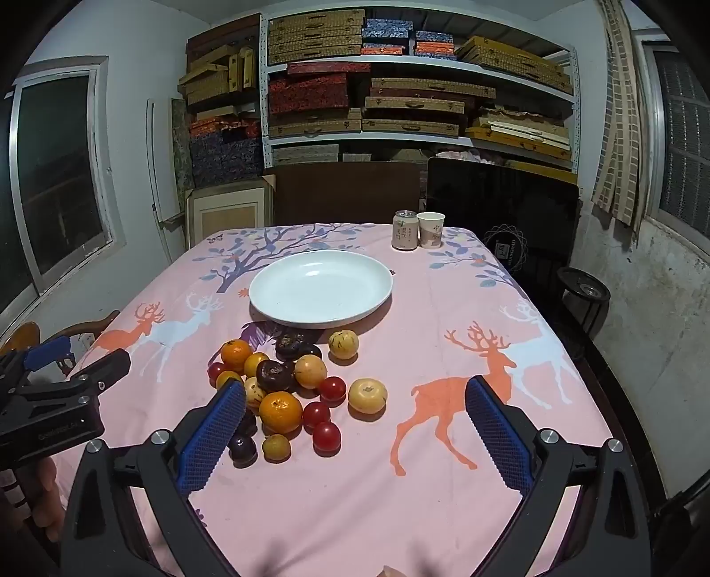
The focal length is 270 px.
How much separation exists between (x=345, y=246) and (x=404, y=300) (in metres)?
0.28

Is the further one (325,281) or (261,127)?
(261,127)

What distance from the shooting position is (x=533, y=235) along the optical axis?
133.9 cm

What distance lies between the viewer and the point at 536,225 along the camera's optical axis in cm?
131.1

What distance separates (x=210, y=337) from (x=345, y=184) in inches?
49.80

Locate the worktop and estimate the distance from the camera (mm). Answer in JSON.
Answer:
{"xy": [443, 302], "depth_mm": 474}

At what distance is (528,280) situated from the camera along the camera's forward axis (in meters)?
1.47

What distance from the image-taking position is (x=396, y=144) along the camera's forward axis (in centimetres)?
136.8

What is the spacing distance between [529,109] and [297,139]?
1.53 m

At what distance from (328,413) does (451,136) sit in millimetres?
1509

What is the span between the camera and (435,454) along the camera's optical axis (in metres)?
0.24

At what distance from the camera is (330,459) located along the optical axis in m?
0.24

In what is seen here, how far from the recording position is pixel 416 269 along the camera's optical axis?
0.58 m

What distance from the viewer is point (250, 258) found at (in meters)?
0.65

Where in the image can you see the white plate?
(266, 306)

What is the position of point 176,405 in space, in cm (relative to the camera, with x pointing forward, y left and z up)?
(28.1, 23.5, -13.5)

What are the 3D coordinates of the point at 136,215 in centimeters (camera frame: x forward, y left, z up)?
(112.7, 126.4, 50.3)

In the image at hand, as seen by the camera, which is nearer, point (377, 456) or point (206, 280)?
point (377, 456)

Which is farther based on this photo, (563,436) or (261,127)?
(261,127)
